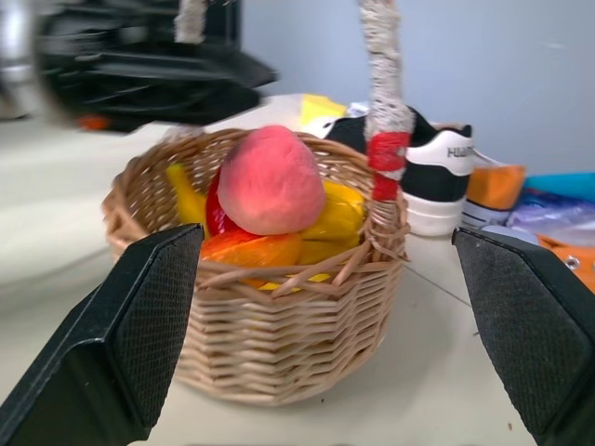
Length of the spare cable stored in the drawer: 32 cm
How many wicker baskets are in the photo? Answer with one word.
One
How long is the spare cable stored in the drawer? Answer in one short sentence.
The spare cable is 32 cm long.
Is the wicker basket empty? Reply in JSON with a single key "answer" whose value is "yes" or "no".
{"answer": "no"}
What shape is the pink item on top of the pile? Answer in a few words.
Roughly round, like a ball
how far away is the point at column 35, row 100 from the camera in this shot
15.1 centimeters
